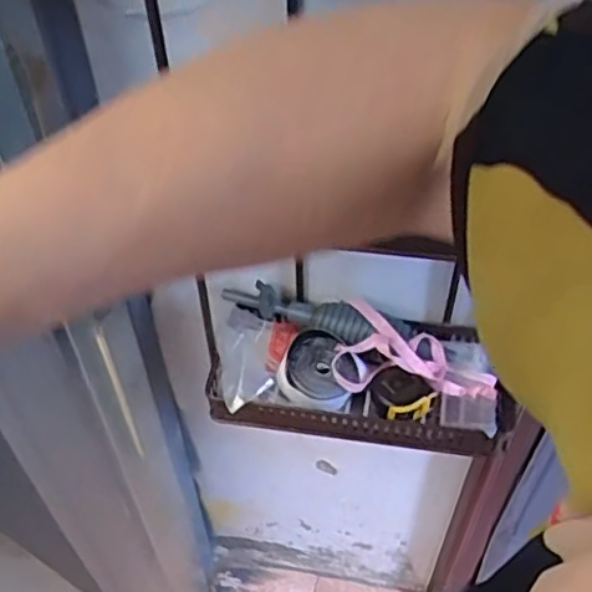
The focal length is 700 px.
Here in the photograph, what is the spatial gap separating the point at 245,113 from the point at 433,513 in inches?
41.74

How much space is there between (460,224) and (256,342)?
0.565 meters

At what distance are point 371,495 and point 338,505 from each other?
7.8 centimetres

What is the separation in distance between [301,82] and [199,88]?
0.036 m

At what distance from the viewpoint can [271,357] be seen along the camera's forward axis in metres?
0.815

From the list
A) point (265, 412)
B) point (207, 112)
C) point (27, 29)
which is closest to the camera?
point (207, 112)

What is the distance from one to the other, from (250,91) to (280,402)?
0.554m

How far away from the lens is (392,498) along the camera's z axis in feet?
3.813

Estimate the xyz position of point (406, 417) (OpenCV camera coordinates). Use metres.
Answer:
(0.123, 0.137, 0.765)

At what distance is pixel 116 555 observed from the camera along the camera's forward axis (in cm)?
116.9

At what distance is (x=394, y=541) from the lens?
1273 mm

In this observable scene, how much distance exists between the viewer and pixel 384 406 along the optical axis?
76.9 centimetres

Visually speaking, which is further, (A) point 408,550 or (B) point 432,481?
(A) point 408,550

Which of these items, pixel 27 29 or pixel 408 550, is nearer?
pixel 27 29

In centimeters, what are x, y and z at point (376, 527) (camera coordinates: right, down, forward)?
(15.2, 43.8, 125.7)

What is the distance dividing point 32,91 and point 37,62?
0.077 ft

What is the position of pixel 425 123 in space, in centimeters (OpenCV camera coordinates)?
(4.5, -5.7, 25.6)

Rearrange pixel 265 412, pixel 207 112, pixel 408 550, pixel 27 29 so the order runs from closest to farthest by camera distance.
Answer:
pixel 207 112 < pixel 27 29 < pixel 265 412 < pixel 408 550

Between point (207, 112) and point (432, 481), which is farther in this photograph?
point (432, 481)

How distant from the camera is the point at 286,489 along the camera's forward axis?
3.981 ft

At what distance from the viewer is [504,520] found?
3.925 feet

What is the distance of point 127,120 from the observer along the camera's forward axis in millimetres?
250

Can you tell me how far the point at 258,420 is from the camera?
792 mm
